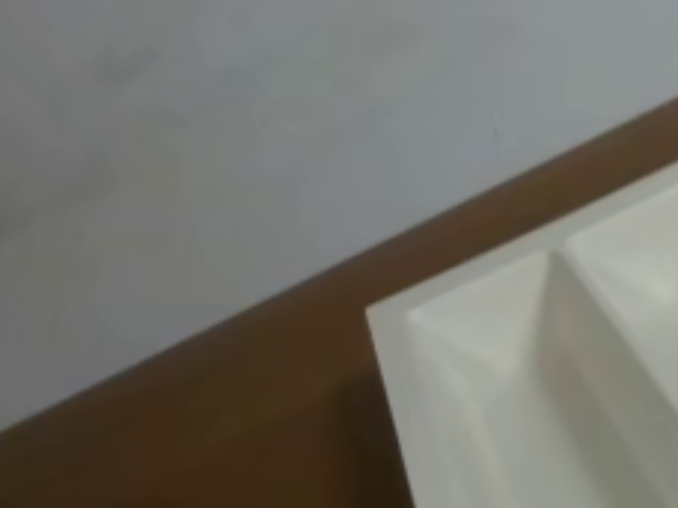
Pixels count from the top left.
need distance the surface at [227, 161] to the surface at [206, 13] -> 88 mm
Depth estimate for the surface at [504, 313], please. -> 431 mm
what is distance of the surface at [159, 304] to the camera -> 637 mm
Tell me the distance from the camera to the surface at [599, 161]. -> 595 mm
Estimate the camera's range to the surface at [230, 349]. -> 601 mm
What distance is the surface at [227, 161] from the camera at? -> 611 mm
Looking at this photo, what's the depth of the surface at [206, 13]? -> 583 mm
